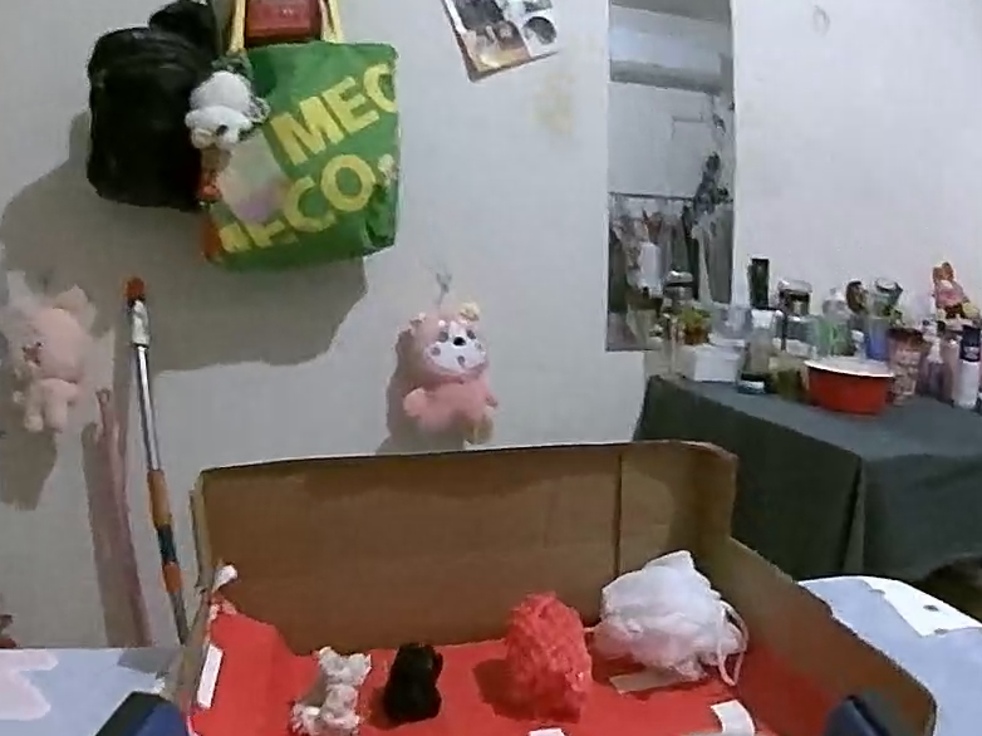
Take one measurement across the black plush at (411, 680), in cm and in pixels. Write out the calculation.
Actual size ≈ 4.7 cm
Endpoints: (410, 724), (413, 645)
Size in pixels = √((413 - 410)² + (724 - 645)²) = 79 px
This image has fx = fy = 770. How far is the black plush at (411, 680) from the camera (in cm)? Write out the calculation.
Depth = focal length × actual size / size in pixels = 770 × 4.7 / 79 = 45.8 cm
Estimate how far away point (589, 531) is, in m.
0.53
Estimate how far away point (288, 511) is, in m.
0.48
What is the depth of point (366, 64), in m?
1.12
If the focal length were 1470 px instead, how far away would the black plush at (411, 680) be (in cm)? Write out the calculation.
Depth = focal length × actual size / size in pixels = 1470 × 4.7 / 79 = 87.5 cm
